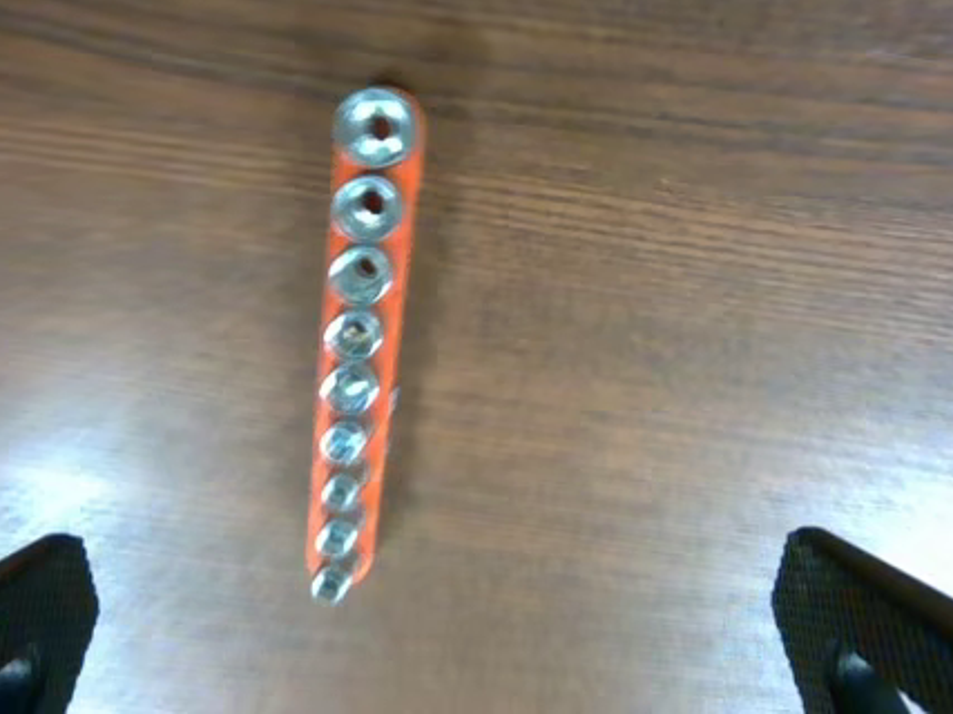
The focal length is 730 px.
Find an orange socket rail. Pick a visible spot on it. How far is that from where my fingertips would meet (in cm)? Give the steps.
Where the fingertips would meet: at (432, 570), depth ≈ 9.5 cm
Orange socket rail: at (380, 132), depth ≈ 15.0 cm
Forward = object depth − fingertip depth = 15.0 − 9.5 = 5.5 cm
Right of the fingertips ≈ -1.1 cm
Down from the fingertips ≈ -7.1 cm
Distance = √(forward² + right² + down²) = √(5.5² + (-1.1)² + (-7.1)²) = 9.0 cm
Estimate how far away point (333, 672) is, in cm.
20.3
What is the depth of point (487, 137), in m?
0.16
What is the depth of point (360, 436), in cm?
16.6
